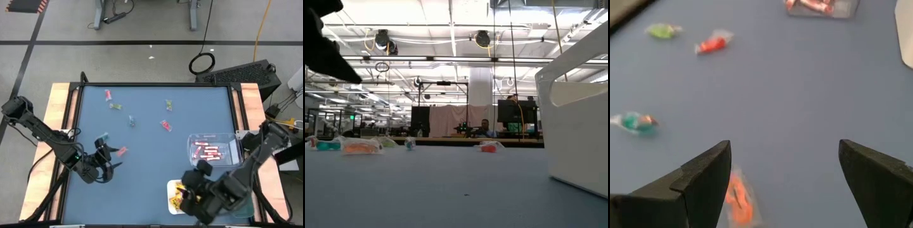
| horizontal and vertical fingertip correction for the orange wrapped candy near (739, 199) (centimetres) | left by 3.5, down by 8.6 |
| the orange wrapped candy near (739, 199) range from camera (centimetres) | 19.5 |
